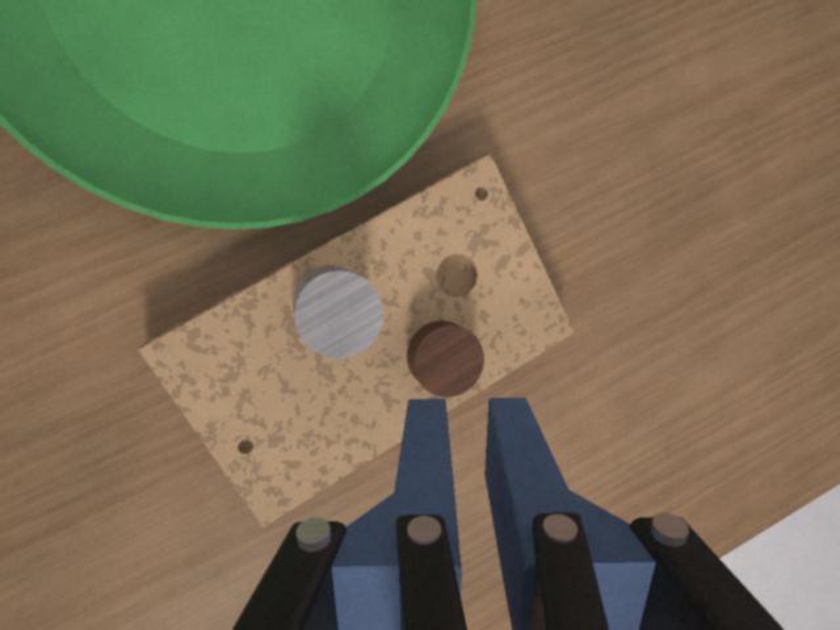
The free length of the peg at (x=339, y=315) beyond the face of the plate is 3 cm.
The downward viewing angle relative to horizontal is 74°.
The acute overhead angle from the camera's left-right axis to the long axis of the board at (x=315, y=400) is 29°.
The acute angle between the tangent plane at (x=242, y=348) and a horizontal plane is 0°.
